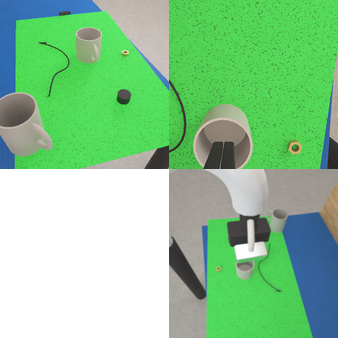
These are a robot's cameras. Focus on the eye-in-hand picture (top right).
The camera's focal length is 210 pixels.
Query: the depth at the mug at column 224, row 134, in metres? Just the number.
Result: 0.328
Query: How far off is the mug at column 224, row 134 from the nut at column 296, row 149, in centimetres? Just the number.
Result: 11.8
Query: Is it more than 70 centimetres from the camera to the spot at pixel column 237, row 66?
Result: Nope.
